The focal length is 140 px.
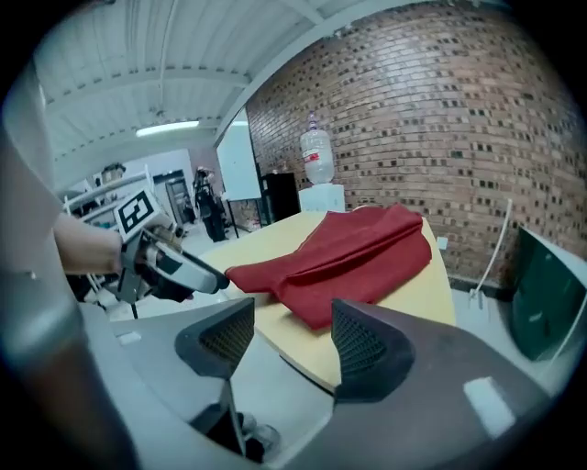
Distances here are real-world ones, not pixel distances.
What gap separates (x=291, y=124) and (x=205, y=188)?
2.004m

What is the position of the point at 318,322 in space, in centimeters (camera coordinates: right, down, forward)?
(3.1, 10.4, 14.3)

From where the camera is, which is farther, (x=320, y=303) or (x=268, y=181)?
(x=268, y=181)

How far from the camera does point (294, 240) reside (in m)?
0.431

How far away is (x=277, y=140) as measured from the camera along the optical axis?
5.368 feet

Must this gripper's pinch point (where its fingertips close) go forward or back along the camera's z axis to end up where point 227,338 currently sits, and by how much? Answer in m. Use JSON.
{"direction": "back", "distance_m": 0.046}

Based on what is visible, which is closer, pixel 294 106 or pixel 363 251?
pixel 363 251

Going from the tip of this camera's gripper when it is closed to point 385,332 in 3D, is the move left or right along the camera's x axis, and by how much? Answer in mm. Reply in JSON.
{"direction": "right", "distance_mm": 49}

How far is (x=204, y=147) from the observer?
3104mm

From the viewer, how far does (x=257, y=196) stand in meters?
1.301

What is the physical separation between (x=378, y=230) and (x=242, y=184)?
1545mm

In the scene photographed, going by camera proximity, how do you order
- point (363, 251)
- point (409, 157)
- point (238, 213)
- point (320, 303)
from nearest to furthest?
point (320, 303) < point (363, 251) < point (409, 157) < point (238, 213)

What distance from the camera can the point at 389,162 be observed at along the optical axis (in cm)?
89.8

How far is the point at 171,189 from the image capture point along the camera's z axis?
3.191 meters

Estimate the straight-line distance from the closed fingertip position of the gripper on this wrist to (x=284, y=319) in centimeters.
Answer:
9.9

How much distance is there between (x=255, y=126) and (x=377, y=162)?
187.6 cm

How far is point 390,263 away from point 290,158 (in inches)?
67.85

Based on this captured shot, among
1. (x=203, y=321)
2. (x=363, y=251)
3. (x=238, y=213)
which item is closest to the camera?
(x=203, y=321)

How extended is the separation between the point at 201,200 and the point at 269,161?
1574 mm

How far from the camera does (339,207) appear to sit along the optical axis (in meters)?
1.168

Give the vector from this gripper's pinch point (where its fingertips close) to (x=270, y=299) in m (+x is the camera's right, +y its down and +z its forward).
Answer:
(-0.030, 0.058, 0.110)

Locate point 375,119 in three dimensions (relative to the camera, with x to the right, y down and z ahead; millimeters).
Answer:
(667, -904, 825)

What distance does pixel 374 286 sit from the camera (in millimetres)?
173

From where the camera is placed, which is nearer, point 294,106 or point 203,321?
point 203,321

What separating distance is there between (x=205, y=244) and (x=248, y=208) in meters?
1.595

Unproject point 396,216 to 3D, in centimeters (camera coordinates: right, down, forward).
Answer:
(24.9, -4.0, 28.4)

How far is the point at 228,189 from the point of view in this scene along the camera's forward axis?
6.325 feet
